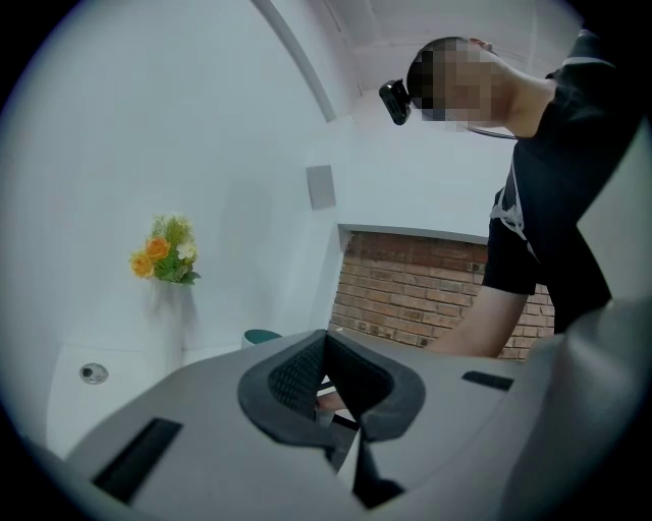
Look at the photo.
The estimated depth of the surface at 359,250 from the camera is 86.2 centimeters.
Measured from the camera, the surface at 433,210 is 61.2 centimeters away.
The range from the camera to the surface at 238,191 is 43.8 centimeters.
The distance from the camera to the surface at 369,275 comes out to 80.4 centimeters.
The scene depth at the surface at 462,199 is 56.1 centimeters.
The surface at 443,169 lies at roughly 62.5 centimeters from the camera.
